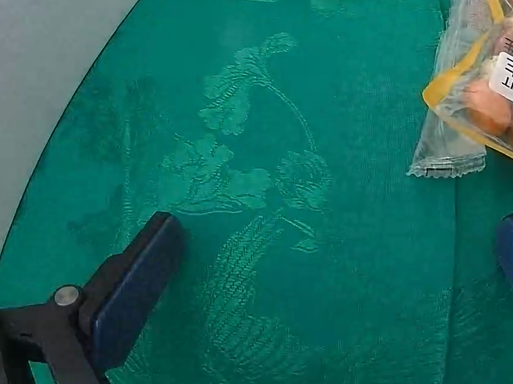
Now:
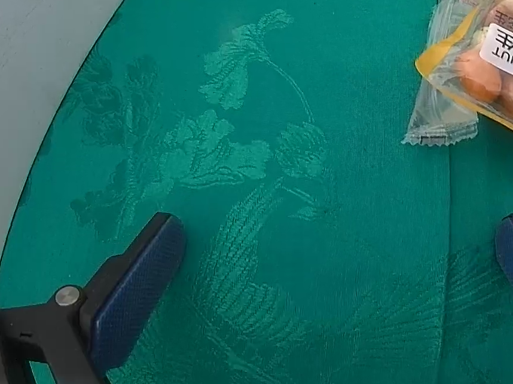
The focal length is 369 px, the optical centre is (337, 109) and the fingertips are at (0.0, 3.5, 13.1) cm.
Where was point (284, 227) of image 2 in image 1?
[283, 259]
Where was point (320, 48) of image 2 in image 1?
[324, 74]
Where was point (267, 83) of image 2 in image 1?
[269, 109]
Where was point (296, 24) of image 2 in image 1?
[300, 48]
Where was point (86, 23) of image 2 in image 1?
[87, 40]
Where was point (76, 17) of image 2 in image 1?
[76, 34]
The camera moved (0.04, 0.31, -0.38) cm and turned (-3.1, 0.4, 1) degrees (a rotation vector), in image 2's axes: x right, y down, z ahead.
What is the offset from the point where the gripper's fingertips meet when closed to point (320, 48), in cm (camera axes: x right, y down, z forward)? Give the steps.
In image 1: (324, 74)
Lens distortion: small
With the camera's turn undone = (324, 74) rotated by (3.1, -0.4, -1) degrees = (321, 54)
Parallax in y = 54 - 48 = 6 px, too small to triangulate
Estimated depth: about 14.9 cm
Right of the camera = (x - centre x) * depth / focal length = (320 - 337) * 14.9 / 369 = -0.7 cm
Down from the camera = (y - centre y) * depth / focal length = (48 - 109) * 14.9 / 369 = -2.5 cm
Offset = (right, down, depth) - fingertips = (-0.7, -2.5, 14.9) - (0.0, 3.5, 13.1) = (-0.7, -6.0, 1.8) cm
Is that point where the fingertips would close? no
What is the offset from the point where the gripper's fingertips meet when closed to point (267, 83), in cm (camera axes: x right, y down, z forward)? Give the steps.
In image 1: (269, 109)
Lens distortion: small
With the camera's turn undone = (269, 109) rotated by (3.1, -0.4, -1) degrees = (266, 90)
Parallax in y = 90 - 83 = 7 px, too small to triangulate
Estimated depth: about 14.0 cm
Right of the camera = (x - centre x) * depth / focal length = (267 - 337) * 14.0 / 369 = -2.7 cm
Down from the camera = (y - centre y) * depth / focal length = (83 - 109) * 14.0 / 369 = -1.0 cm
Offset = (right, down, depth) - fingertips = (-2.7, -1.0, 14.0) - (0.0, 3.5, 13.1) = (-2.7, -4.5, 0.9) cm
Is that point where the fingertips would close? no
